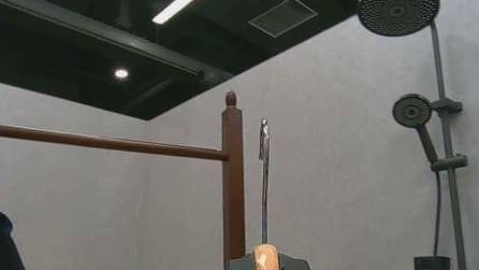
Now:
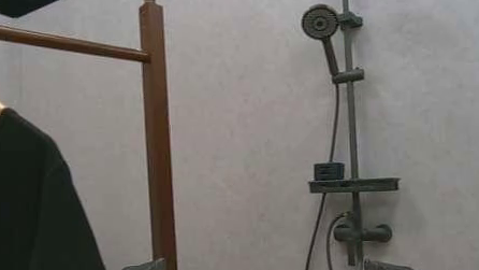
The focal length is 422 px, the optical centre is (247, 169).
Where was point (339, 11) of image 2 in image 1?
[435, 98]
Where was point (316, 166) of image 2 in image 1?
[416, 259]
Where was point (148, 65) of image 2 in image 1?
[227, 163]
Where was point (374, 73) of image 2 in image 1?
out of view
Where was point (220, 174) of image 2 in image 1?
[319, 264]
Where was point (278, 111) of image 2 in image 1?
[376, 200]
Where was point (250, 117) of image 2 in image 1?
[348, 206]
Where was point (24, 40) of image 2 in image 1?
[120, 147]
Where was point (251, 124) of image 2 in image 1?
[349, 213]
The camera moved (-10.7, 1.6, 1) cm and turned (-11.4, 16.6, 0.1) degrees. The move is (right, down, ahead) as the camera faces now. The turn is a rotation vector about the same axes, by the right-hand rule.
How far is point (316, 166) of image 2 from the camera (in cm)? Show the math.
Match in image 1: (416, 259)
Lens distortion: small
Without the rotation = (416, 259) rotated by (11.4, -16.6, -0.1) degrees = (283, 170)
Disparity in x = 283 - 316 = -33 px
Pixels from centre = 283 - 247 = 36 px
Depth = (focal length * move right - pixels from centre * move ahead) / disparity = (422 * (-10.7) - 36 * 1) / (-33) = (-4515.4 - 36) / (-33) = -4551.4 / (-33) = 137.9 cm
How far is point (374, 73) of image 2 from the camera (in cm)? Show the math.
Match in image 1: out of view, so can't triangulate
Estimated depth ≈ 142.1 cm
